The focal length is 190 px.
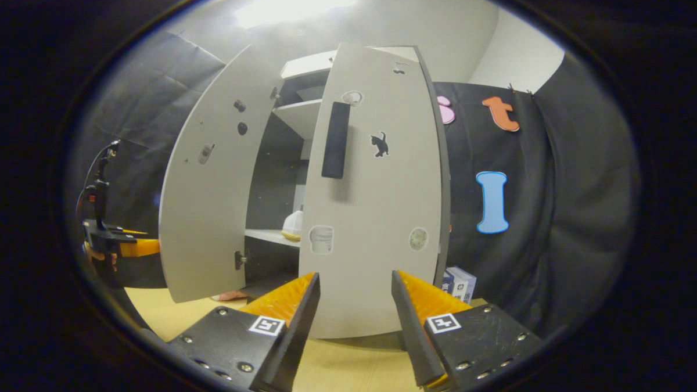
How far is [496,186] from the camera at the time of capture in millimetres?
622

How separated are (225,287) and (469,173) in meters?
0.99

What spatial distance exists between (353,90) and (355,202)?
276mm

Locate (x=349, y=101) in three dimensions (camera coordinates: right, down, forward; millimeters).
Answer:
(0, -219, 334)

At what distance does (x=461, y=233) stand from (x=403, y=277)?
686 millimetres

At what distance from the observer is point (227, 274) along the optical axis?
14.26 inches

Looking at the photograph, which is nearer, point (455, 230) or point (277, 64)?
point (277, 64)

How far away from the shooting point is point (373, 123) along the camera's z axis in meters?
0.33

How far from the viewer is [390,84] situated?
36.3 cm

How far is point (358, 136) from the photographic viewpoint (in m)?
0.33

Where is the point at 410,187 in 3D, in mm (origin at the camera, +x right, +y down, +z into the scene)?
(114, -18, 325)

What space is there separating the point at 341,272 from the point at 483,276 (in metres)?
0.71

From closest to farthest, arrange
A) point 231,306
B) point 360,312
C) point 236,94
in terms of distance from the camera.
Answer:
point 360,312, point 236,94, point 231,306

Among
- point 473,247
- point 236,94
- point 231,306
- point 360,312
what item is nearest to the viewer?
point 360,312

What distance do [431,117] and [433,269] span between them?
37.2 cm

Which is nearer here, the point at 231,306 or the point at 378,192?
the point at 378,192

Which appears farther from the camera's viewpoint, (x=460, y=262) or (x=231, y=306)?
(x=460, y=262)

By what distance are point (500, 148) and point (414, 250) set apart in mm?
780

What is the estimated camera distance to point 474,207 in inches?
25.71

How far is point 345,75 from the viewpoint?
1.138ft

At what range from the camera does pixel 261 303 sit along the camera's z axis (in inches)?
3.45

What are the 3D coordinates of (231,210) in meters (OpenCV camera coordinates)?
(-0.297, 0.041, 0.401)

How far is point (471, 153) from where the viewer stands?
2.297 ft
